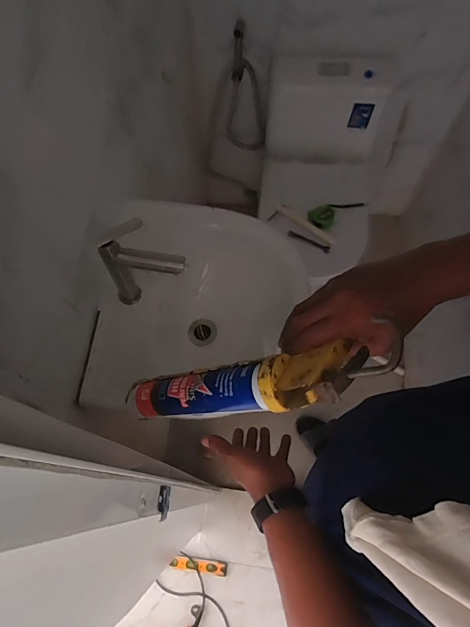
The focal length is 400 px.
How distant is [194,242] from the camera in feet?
2.582

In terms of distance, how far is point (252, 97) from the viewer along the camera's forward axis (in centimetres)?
153.7

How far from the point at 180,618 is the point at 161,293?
1126mm

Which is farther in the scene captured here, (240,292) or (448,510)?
(240,292)

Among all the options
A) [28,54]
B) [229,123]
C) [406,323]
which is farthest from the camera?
[229,123]

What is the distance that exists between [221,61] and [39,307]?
3.926 ft

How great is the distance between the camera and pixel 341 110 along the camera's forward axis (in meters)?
1.334

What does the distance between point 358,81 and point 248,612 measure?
1692mm

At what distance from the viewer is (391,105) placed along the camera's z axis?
131.8cm

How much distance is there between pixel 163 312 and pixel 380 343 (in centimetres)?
49.9

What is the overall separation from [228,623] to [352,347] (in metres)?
1.280

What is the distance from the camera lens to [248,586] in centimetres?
122.0

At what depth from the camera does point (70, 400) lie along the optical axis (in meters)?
0.619

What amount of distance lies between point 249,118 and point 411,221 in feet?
2.623

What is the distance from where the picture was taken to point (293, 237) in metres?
1.308

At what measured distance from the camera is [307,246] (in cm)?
129.6

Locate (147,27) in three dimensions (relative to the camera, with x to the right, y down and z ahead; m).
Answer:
(-0.275, -0.863, 1.302)

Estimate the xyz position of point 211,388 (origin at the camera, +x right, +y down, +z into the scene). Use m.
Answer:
(-0.026, 0.080, 0.403)

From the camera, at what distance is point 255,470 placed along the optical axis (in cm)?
50.1

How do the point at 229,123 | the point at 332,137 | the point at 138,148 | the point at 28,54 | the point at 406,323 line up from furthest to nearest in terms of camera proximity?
1. the point at 229,123
2. the point at 332,137
3. the point at 138,148
4. the point at 28,54
5. the point at 406,323

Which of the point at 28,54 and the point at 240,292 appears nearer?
the point at 28,54

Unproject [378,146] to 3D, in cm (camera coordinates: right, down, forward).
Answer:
(47.2, -54.3, 142.0)

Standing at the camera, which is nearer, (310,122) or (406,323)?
(406,323)
